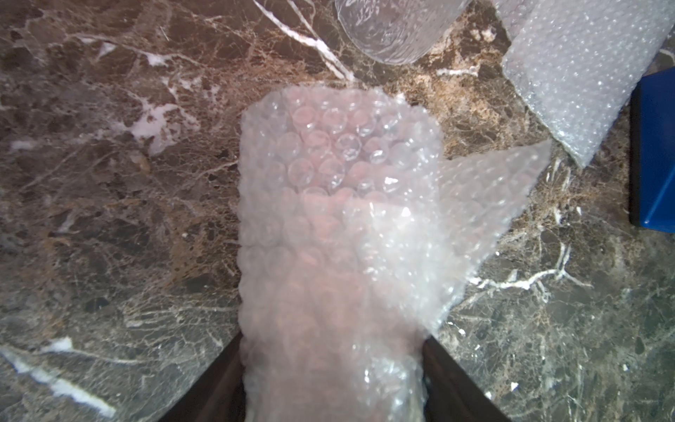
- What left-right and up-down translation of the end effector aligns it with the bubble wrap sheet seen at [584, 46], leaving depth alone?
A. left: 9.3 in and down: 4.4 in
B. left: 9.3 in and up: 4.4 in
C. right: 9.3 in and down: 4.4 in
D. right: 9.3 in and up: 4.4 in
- D.
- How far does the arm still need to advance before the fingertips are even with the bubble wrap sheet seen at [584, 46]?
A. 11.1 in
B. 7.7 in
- B.
